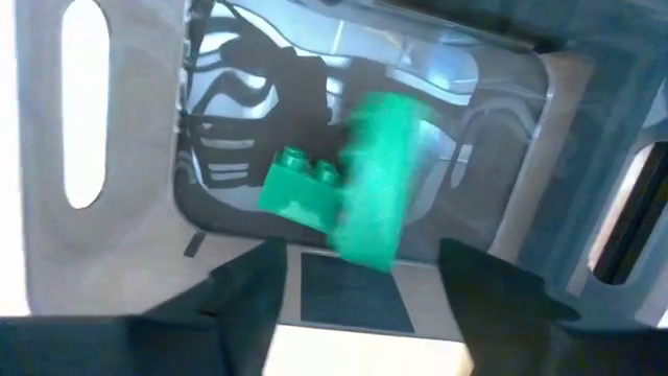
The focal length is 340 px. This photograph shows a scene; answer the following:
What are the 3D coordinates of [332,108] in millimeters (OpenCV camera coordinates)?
(-1, -39, 161)

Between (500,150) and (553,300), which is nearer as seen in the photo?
(553,300)

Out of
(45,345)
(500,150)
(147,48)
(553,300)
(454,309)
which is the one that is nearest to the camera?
(45,345)

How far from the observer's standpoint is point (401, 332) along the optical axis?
0.436 feet

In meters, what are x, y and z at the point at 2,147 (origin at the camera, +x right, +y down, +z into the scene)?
(-0.147, -0.019, 0.148)

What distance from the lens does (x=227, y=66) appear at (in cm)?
15.0

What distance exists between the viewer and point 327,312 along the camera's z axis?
136mm

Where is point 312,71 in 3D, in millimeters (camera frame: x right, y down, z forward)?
(-10, -55, 155)

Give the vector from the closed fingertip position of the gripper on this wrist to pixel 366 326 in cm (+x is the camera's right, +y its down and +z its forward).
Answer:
(0.2, 3.5, 2.4)

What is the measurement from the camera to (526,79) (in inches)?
6.62

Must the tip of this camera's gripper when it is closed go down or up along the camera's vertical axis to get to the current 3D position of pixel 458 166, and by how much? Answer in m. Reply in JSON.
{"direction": "up", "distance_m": 0.031}

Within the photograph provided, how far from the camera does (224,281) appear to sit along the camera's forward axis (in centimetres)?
7.1

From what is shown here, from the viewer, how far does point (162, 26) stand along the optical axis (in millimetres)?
142

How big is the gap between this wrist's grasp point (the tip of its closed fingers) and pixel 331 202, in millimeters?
41

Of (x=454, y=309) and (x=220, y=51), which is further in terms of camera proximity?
(x=220, y=51)

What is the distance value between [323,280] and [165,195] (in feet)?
0.283

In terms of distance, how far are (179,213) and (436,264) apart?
141mm

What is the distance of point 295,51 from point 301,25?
11mm

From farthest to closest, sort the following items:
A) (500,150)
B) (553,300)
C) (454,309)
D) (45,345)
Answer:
(500,150), (454,309), (553,300), (45,345)

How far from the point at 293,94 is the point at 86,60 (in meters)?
0.089

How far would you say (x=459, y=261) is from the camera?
0.300 ft

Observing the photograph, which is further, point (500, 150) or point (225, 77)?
point (500, 150)

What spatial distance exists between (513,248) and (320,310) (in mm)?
121

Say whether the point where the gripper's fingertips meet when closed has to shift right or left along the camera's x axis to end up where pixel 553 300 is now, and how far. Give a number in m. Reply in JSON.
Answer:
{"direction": "right", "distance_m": 0.032}

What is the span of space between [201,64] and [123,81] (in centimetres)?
3.5

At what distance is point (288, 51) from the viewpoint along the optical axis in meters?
0.151

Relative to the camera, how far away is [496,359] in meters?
0.077
